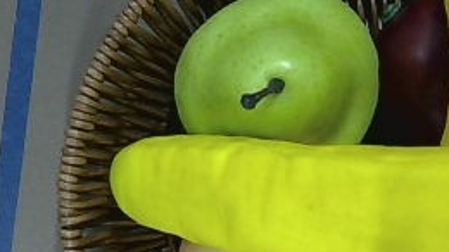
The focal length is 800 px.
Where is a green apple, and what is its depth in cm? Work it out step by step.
Pixel: (278, 68)
Opposite edges: (177, 65), (377, 65)
Size in pixels = 377 - 177 = 200 px
Actual size ~ 7.2 cm
Depth = focal length * actual size / size in pixels = 800 * 7.2 / 200 = 28.8 cm
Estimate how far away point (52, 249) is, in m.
0.336
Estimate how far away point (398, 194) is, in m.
0.211
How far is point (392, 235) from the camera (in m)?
0.212
